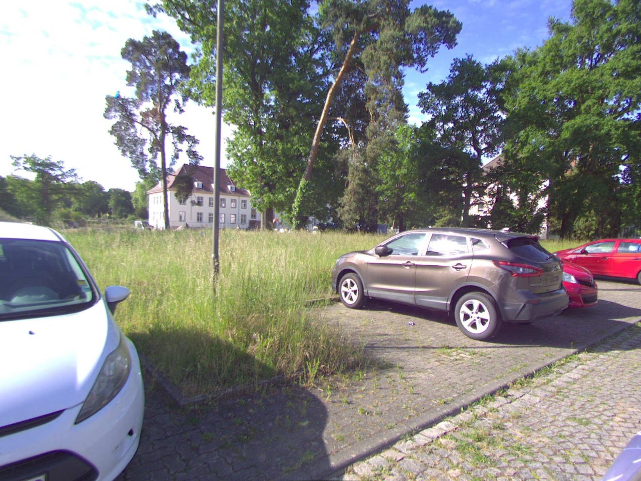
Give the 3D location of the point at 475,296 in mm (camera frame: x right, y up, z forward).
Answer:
(2285, -794, 5800)

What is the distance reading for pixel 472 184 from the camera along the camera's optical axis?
37597 mm

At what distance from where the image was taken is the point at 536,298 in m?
5.38

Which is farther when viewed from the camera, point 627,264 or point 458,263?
point 627,264

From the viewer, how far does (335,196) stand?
33977 millimetres

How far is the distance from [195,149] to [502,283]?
1717 inches

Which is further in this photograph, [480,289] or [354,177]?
[354,177]

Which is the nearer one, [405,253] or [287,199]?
[405,253]

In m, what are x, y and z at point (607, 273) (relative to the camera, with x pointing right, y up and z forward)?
(9.73, -1.07, 13.23)

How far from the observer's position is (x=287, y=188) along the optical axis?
32.2 metres

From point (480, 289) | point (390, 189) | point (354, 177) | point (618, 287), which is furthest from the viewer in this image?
point (390, 189)

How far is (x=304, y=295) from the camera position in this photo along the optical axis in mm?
8004

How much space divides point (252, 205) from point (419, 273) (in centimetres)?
2699

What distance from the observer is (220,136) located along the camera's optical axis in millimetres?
5037

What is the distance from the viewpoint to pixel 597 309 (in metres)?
7.96

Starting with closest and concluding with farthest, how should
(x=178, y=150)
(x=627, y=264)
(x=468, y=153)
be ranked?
(x=627, y=264), (x=468, y=153), (x=178, y=150)

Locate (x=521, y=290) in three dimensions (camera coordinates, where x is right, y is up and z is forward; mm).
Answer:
(2742, -659, 5380)

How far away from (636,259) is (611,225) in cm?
4991

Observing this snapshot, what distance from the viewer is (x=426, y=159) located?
3410 cm

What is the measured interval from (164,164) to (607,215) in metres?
57.1

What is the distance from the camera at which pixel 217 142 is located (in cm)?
502

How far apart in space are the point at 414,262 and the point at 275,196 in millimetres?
26491

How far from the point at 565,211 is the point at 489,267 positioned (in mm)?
44190
